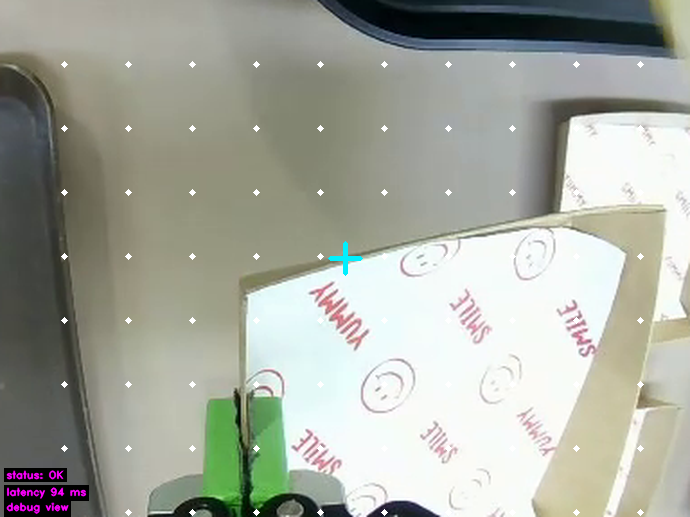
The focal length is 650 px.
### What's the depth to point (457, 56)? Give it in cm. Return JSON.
{"answer_cm": 34.9}

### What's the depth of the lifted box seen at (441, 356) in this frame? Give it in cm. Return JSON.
{"answer_cm": 16.9}

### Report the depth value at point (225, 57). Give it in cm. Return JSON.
{"answer_cm": 33.3}

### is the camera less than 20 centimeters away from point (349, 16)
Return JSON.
{"answer": false}

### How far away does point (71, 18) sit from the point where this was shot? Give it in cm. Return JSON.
{"answer_cm": 31.4}

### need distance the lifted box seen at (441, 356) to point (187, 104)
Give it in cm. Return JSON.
{"answer_cm": 23.0}

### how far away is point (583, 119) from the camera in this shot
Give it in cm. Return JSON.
{"answer_cm": 36.4}

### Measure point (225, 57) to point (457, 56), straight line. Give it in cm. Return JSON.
{"answer_cm": 12.8}

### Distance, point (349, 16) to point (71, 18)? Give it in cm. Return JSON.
{"answer_cm": 15.1}

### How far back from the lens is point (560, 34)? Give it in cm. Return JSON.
{"answer_cm": 34.2}

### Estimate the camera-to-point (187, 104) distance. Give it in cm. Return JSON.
{"answer_cm": 33.8}

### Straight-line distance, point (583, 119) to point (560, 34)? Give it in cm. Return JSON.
{"answer_cm": 5.3}

